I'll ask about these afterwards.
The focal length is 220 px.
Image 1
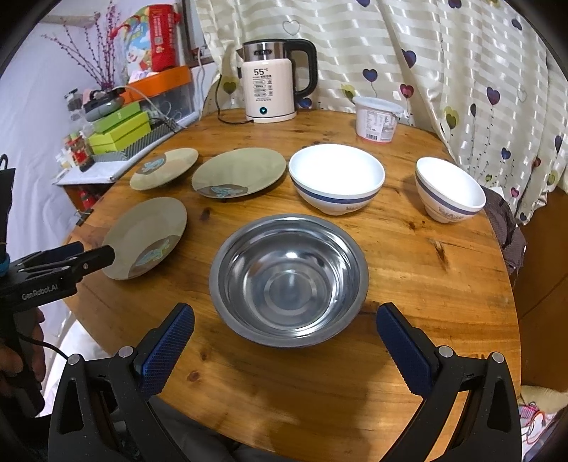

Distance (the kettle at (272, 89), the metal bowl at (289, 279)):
0.490 m
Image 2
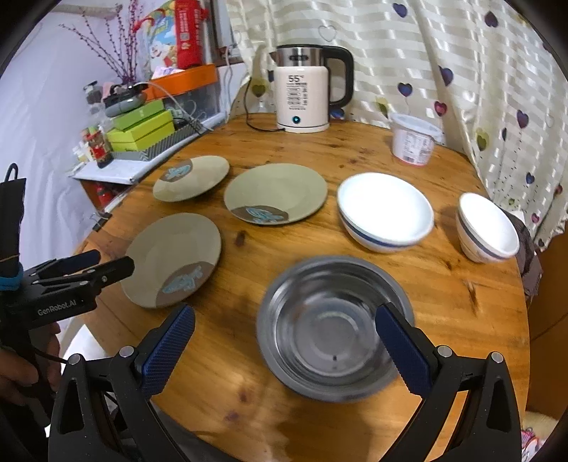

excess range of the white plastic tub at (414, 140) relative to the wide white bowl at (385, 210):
0.102 m
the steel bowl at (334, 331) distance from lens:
0.189 m
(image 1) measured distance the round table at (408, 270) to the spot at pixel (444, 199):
0.095 m
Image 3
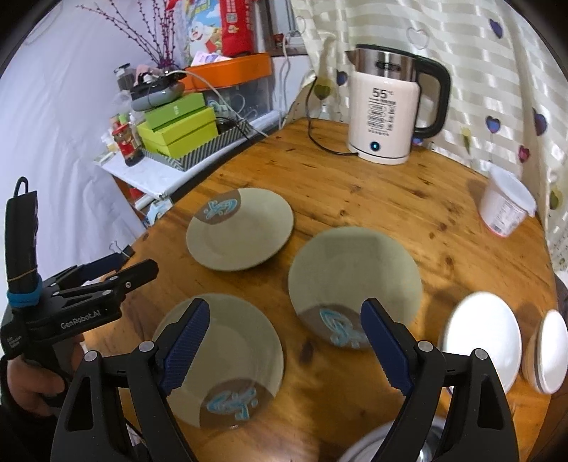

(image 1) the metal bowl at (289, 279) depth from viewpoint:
0.209 m
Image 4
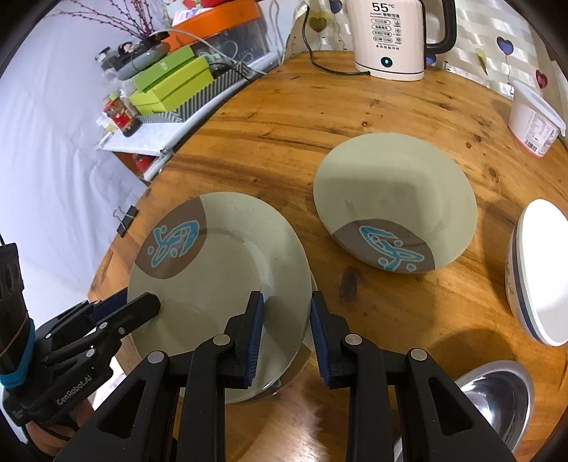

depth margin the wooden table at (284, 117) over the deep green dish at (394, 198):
0.107 m
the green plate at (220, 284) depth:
0.145 m
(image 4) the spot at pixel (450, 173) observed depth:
0.155 m
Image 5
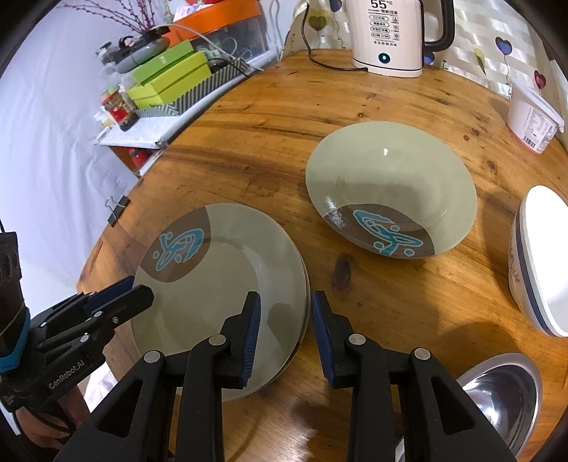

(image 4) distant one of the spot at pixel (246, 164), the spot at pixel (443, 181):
The spot at pixel (246, 164)
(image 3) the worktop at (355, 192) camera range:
0.340 m
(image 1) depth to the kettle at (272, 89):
0.456 m
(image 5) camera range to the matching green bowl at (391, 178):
0.165 m
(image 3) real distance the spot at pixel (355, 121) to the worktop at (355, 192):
0.163 m
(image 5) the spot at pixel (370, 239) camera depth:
0.136 m
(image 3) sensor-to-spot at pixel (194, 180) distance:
0.481 m
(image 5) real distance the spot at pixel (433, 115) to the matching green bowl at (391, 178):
0.163 m
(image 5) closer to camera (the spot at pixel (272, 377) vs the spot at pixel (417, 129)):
The spot at pixel (272, 377)
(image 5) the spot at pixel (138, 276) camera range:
0.155 m
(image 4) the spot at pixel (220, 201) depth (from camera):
0.158 m
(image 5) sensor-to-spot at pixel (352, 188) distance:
0.167 m
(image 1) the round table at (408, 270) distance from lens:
0.208 m
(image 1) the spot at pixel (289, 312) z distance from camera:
0.190 m
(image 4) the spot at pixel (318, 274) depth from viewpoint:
0.170 m
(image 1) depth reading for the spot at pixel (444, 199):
0.201 m
